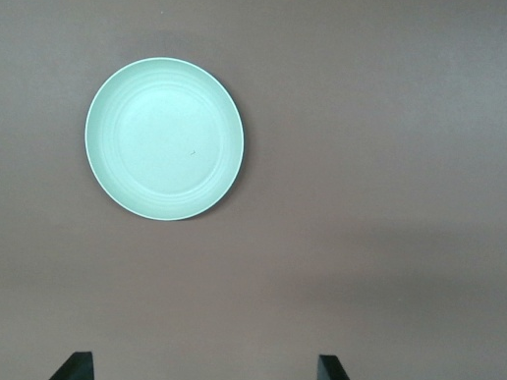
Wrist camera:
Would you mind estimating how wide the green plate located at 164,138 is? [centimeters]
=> 23.0
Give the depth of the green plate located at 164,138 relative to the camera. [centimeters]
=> 55.6
